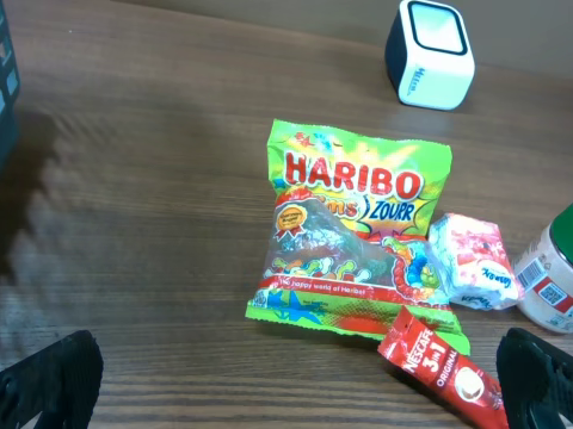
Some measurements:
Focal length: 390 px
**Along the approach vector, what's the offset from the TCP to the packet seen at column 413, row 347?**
about 0.099 metres

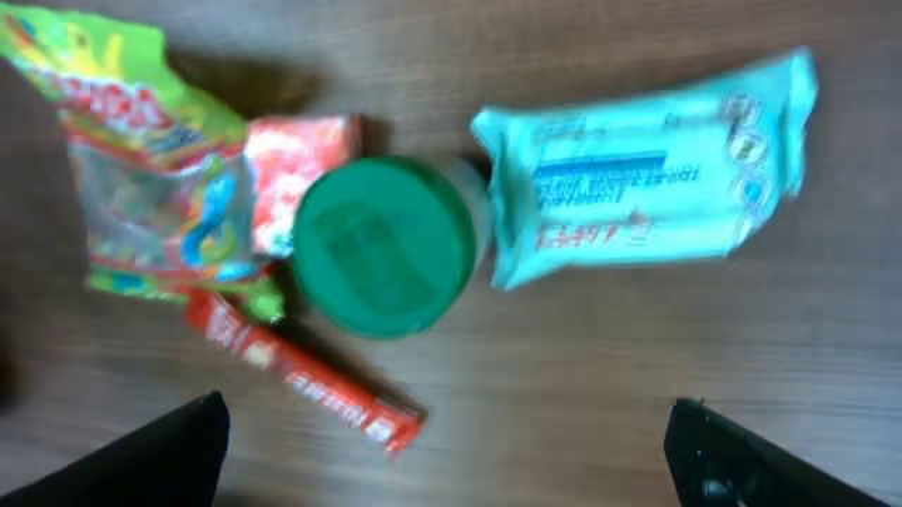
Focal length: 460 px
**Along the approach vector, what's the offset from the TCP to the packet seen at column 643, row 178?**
about 0.100 metres

